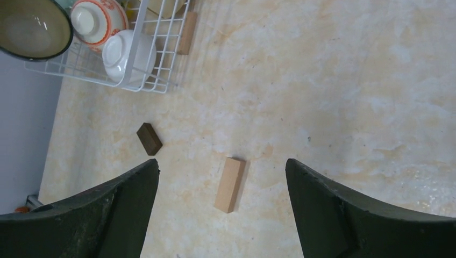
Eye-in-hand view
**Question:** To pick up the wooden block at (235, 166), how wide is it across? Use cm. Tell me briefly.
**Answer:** Around 2.8 centimetres, I'd say.

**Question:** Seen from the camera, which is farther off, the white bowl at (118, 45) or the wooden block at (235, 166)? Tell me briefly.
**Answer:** It would be the white bowl.

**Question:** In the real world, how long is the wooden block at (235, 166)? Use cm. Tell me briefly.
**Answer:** It's 7.4 centimetres long.

